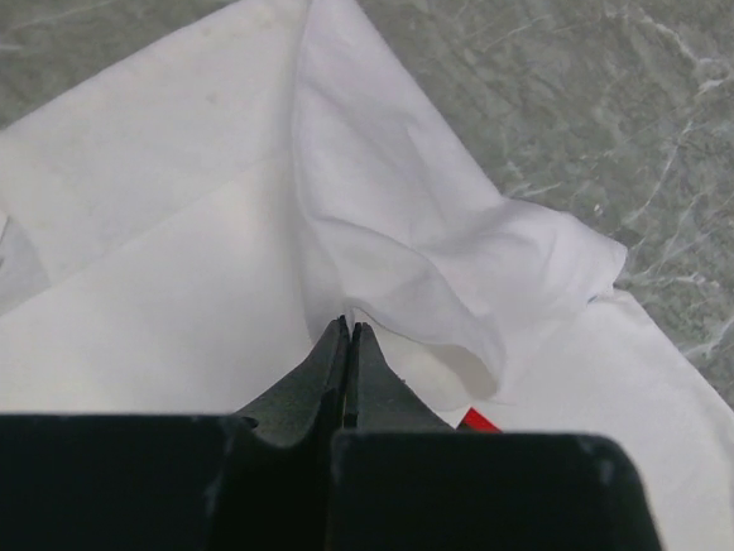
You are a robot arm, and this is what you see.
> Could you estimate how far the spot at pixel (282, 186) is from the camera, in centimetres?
Roughly 25.1cm.
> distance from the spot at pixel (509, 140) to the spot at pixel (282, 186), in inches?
It comes to 5.3in.
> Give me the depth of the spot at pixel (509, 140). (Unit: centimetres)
Close to 28.5cm.
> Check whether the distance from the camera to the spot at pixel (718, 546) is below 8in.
No.
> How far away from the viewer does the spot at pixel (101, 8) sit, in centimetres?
I'd estimate 21.9cm.
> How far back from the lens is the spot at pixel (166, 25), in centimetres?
Maybe 22.7cm.
